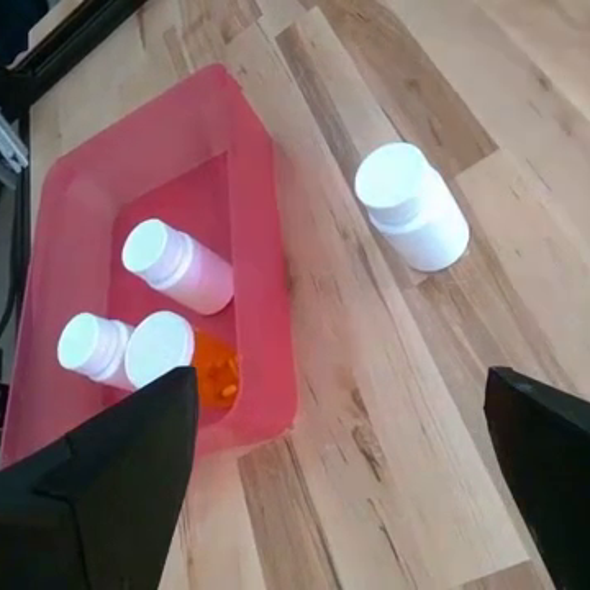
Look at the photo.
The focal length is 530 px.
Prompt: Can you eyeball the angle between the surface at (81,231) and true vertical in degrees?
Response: 1°

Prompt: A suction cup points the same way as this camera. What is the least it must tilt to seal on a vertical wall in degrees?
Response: 51°

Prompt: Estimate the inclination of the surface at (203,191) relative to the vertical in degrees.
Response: 89°

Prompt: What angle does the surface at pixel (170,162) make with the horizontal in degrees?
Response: 86°

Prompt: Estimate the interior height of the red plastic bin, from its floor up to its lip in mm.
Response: 66 millimeters

